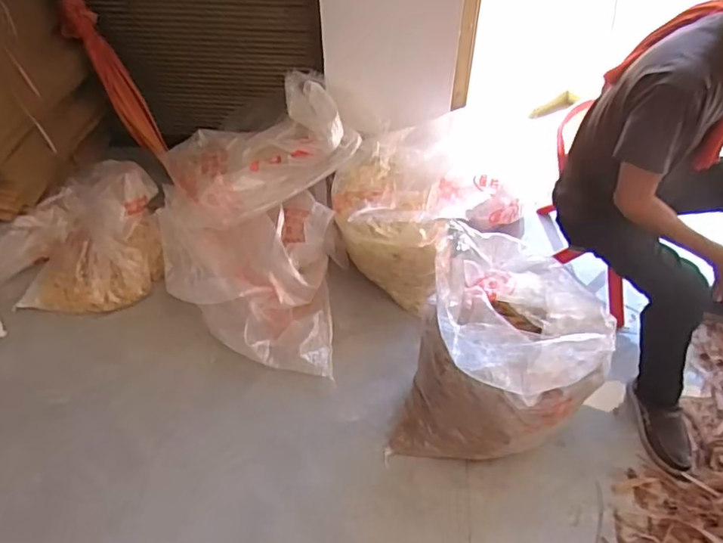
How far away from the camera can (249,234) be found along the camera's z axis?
5.122 feet

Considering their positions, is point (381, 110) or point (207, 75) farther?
point (207, 75)

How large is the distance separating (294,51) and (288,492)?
1.46 meters

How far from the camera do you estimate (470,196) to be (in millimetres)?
1549

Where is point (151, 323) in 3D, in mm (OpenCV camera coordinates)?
(-603, 148, 1613)

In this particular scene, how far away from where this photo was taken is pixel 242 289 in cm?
153.6

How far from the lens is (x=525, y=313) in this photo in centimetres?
132.7

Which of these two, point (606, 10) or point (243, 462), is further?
point (606, 10)

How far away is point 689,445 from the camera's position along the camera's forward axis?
1325mm

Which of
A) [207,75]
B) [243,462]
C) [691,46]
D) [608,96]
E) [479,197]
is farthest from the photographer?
[207,75]

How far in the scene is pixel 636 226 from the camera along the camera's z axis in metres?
1.29

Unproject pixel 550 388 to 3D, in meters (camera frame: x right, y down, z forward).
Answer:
(0.385, 0.238, 1.145)

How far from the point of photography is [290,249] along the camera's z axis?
5.156ft

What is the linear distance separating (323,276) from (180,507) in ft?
2.21

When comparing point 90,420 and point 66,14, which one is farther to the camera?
point 66,14

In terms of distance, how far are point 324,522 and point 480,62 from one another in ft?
6.72

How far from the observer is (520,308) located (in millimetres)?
1334

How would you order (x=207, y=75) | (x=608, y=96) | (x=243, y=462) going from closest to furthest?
1. (x=608, y=96)
2. (x=243, y=462)
3. (x=207, y=75)

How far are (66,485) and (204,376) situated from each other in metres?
0.40

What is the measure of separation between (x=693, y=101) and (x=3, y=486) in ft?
5.56

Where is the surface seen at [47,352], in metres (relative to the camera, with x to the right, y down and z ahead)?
(-0.882, 0.228, 1.581)

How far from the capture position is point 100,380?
1532 mm

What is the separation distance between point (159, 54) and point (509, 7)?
1.44m
